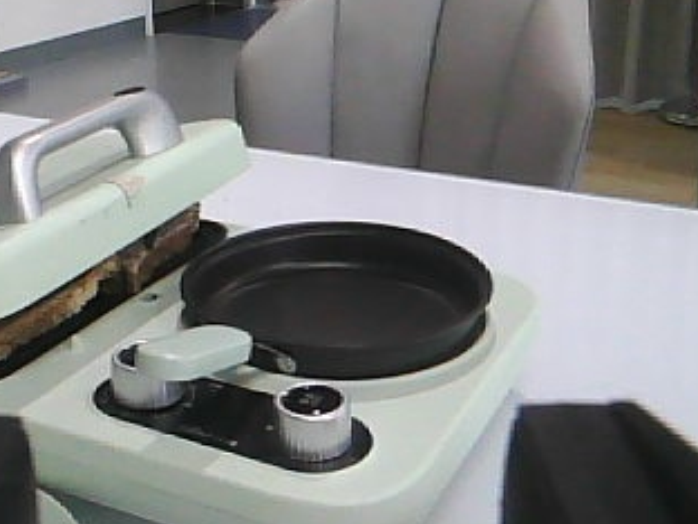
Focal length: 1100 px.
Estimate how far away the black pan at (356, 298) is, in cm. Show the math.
True size ~ 15.6 cm
Opposite edges: (184, 300), (486, 300)
Apparent size = 486 - 184 = 302 px
Depth = focal length * true size / apparent size = 1100 * 15.6 / 302 = 56.8 cm
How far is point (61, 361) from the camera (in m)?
0.540
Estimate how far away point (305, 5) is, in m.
1.492
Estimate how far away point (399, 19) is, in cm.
148.2
